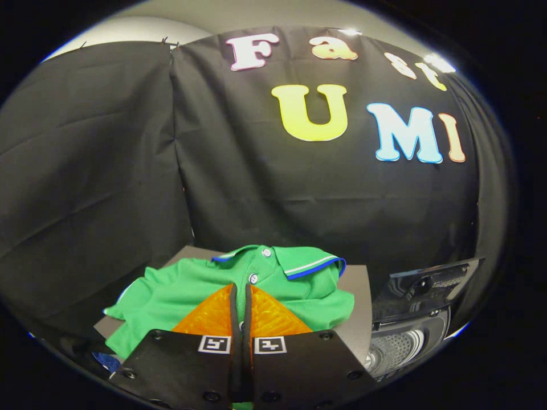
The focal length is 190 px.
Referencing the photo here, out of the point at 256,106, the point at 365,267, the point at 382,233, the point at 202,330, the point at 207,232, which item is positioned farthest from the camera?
the point at 207,232

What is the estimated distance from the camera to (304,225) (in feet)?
2.797

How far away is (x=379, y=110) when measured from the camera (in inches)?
24.42

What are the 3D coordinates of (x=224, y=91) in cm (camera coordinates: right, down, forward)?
(-19.3, -57.9, 66.0)

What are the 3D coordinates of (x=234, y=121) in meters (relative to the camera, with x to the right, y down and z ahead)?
(-0.154, -0.417, 0.715)

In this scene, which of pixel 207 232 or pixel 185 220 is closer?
pixel 185 220

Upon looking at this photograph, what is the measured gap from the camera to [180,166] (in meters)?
0.745

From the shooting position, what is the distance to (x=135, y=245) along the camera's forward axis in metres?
0.600

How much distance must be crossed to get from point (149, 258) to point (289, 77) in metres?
1.119

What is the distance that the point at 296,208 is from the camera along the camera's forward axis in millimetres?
833

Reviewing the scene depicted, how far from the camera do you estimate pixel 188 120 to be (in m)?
0.685

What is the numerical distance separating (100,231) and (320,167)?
0.937 metres

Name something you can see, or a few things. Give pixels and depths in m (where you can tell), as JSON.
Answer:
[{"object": "pale perforated drum", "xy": [392, 348]}, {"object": "green polo shirt", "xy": [173, 295]}, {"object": "small square black-and-white marker", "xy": [214, 344], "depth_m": 0.054}, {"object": "grey table", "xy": [358, 307], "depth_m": 0.212}]

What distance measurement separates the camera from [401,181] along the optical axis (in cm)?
68.6

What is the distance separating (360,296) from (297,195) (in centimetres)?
61.5

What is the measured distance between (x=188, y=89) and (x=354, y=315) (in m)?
1.018

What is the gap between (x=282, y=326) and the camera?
0.081 meters

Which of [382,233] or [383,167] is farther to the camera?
[382,233]
